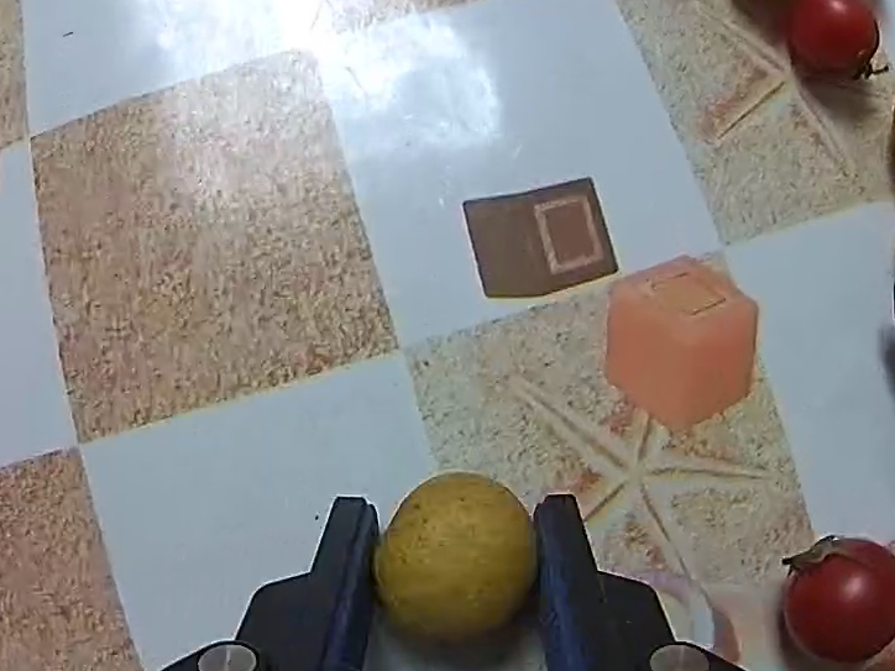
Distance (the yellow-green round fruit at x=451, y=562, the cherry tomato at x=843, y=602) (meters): 0.07
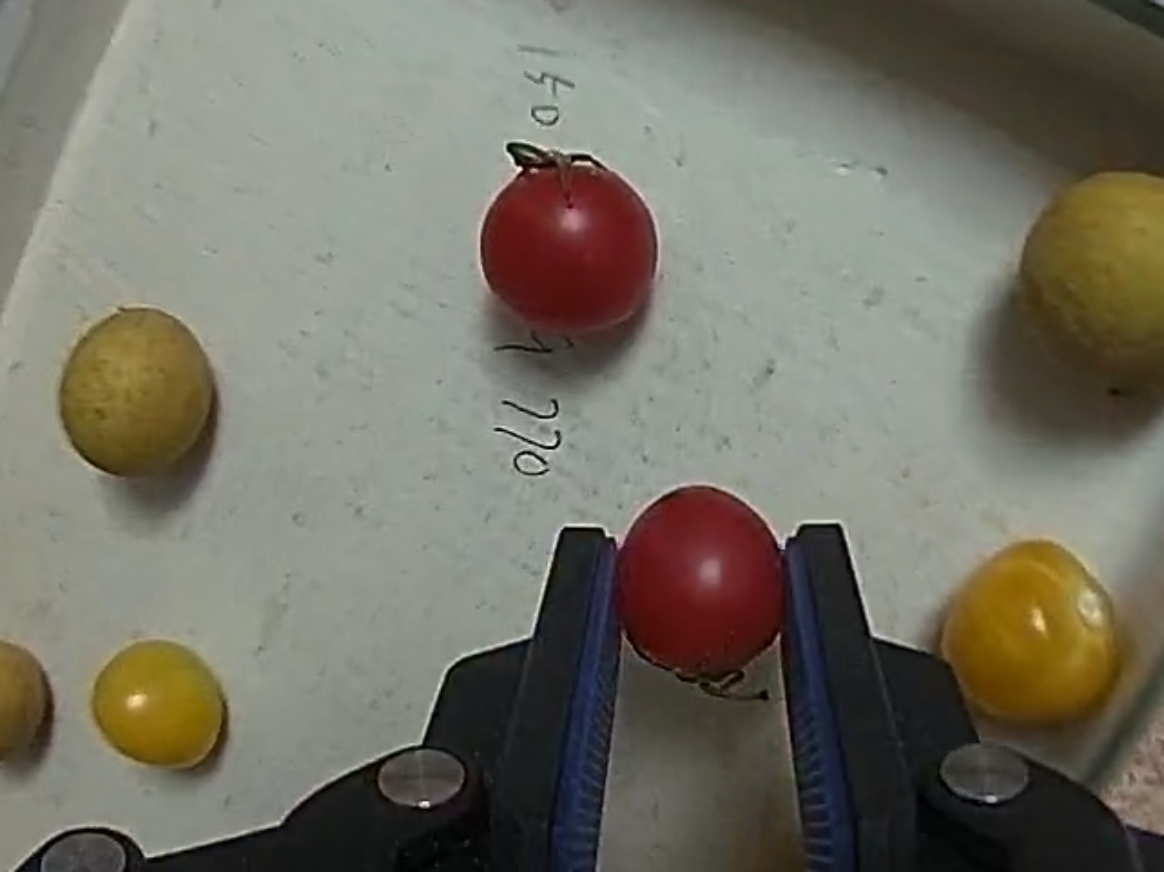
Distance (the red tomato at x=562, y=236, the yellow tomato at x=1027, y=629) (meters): 0.07
